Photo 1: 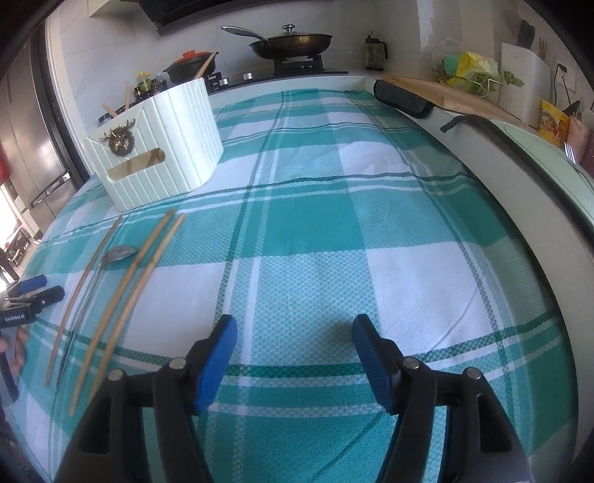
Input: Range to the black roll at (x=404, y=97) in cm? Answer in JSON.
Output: {"answer_cm": 29.6}
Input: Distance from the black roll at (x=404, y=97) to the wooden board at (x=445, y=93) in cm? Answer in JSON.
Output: {"answer_cm": 8.3}
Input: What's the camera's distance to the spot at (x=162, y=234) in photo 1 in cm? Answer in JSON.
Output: {"answer_cm": 19.7}
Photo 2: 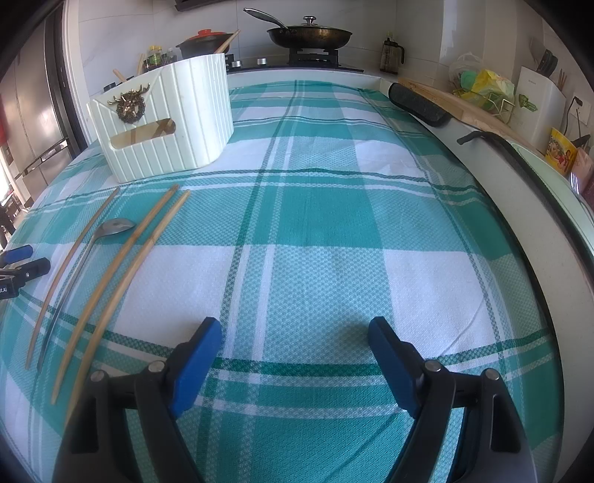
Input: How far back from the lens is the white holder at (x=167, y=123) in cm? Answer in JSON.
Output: {"answer_cm": 17.5}
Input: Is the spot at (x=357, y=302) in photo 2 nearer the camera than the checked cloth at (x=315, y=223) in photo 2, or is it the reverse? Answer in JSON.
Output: {"answer": "spot at (x=357, y=302) in photo 2"}
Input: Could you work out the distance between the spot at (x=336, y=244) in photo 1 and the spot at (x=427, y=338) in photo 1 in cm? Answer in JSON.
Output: {"answer_cm": 8.8}
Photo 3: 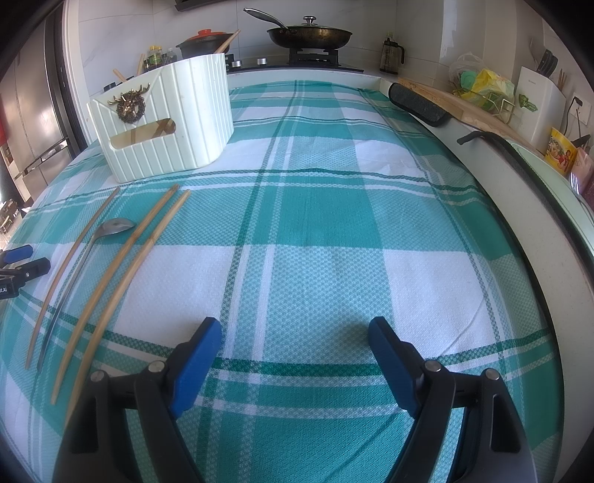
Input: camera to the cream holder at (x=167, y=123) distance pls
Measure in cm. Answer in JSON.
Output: {"answer_cm": 17.5}
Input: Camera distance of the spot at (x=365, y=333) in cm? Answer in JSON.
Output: {"answer_cm": 11.4}
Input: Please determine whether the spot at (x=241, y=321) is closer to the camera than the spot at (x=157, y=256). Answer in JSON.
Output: {"answer": true}
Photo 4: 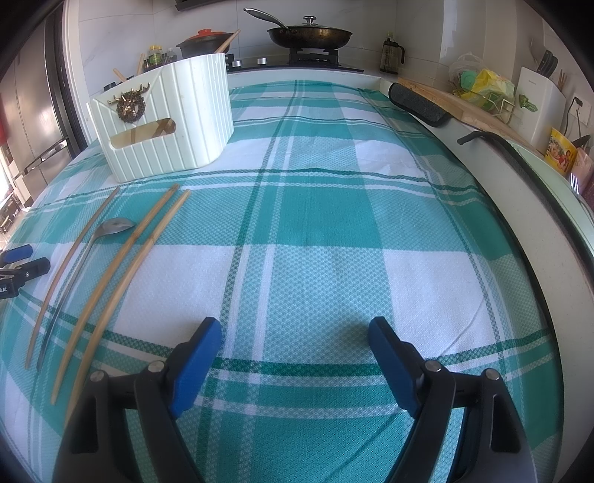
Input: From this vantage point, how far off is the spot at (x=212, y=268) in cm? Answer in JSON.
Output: {"answer_cm": 14.1}
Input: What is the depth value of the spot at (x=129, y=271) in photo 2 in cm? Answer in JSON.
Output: {"answer_cm": 13.7}
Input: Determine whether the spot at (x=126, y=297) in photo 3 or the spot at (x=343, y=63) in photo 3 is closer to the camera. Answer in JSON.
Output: {"answer": "spot at (x=126, y=297) in photo 3"}
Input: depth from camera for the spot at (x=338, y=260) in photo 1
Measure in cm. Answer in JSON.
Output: {"answer_cm": 15.1}
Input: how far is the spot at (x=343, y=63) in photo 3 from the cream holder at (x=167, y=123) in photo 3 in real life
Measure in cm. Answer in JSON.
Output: {"answer_cm": 92.4}
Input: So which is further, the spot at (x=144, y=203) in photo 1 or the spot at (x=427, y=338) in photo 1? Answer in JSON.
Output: {"answer": "spot at (x=144, y=203) in photo 1"}
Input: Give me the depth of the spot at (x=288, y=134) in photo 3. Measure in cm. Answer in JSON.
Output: {"answer_cm": 26.5}
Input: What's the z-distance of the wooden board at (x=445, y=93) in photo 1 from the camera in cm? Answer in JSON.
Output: {"answer_cm": 23.1}
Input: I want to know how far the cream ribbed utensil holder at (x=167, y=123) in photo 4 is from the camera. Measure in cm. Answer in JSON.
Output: {"answer_cm": 17.5}
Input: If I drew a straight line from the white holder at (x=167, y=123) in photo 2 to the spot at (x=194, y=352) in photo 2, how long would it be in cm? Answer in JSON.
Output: {"answer_cm": 21.7}
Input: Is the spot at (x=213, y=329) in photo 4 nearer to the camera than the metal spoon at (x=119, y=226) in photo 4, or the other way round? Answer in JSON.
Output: {"answer": "spot at (x=213, y=329) in photo 4"}
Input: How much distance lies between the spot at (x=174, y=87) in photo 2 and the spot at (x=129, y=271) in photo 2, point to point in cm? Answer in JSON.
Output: {"answer_cm": 16.9}
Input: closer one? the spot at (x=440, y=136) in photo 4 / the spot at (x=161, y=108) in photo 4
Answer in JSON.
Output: {"answer": "spot at (x=161, y=108) in photo 4"}
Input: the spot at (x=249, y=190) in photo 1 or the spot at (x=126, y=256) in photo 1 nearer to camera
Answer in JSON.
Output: {"answer": "spot at (x=126, y=256) in photo 1"}
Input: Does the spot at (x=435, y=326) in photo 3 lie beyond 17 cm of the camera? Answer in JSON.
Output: {"answer": false}
